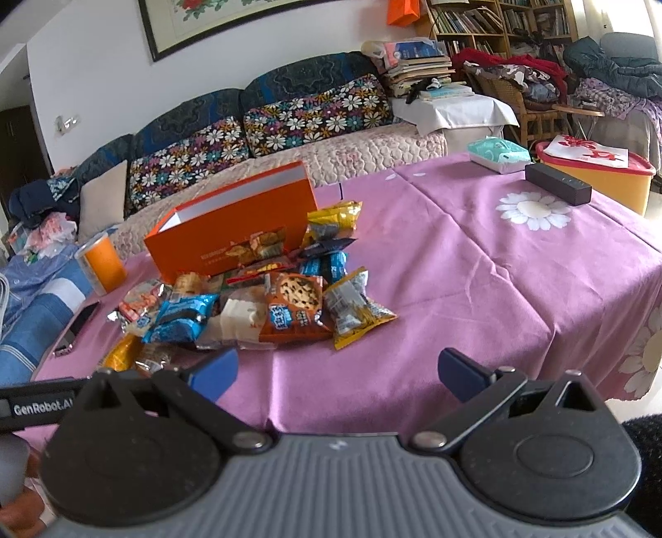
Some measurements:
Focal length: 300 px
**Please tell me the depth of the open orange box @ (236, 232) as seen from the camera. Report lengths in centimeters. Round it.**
45 cm

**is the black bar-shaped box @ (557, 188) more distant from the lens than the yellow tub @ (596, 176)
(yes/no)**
No

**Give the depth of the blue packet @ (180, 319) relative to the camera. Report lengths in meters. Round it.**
0.30 m

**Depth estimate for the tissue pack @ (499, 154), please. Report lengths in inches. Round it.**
22 in

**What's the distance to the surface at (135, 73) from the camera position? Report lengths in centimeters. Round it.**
142 cm

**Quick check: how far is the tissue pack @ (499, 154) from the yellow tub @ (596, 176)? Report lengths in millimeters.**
591 mm

